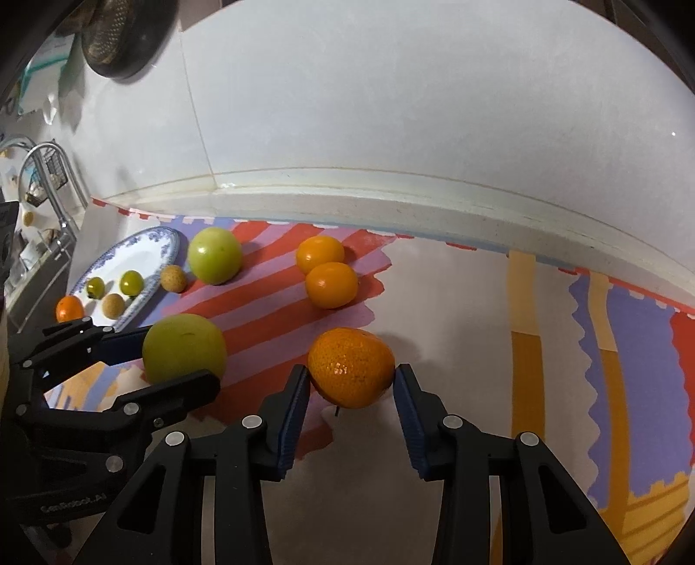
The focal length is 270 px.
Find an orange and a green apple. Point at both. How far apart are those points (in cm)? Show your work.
Orange: at (351, 365), depth ≈ 11.1 cm
Green apple: at (213, 250), depth ≈ 19.2 cm
Gap across the image ≈ 12.9 cm
Depth gap = 19.2 - 11.1 = 8.1 cm
Straight-line distance = sqrt(gap across the image^2 + depth gap^2) = sqrt(12.9^2 + 8.1^2) = 15.2 cm
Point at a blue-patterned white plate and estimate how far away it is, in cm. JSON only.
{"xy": [146, 252], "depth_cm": 26.5}
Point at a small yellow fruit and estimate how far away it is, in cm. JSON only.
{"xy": [172, 277], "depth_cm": 19.9}
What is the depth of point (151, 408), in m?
0.080
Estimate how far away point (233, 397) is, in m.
0.145
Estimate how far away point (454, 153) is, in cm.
17.1
